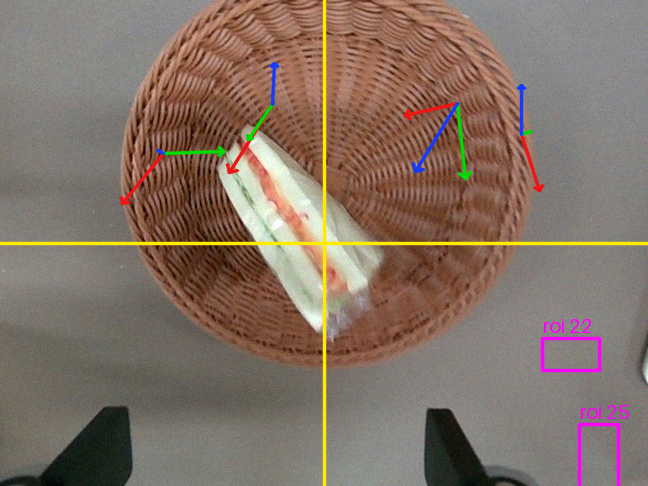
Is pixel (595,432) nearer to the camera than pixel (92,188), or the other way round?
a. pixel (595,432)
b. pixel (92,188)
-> b
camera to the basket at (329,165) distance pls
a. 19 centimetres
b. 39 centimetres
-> b
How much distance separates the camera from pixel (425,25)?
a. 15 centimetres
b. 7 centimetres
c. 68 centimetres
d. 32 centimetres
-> d
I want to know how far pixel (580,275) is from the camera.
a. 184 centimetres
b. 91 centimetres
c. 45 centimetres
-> c
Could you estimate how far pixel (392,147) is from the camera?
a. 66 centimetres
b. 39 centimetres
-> b
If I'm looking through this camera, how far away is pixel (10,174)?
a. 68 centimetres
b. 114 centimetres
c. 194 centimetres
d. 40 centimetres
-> d
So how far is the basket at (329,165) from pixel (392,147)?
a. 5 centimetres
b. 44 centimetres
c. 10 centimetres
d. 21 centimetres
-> a
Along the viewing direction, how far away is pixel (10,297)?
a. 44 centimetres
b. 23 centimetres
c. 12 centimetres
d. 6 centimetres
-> a
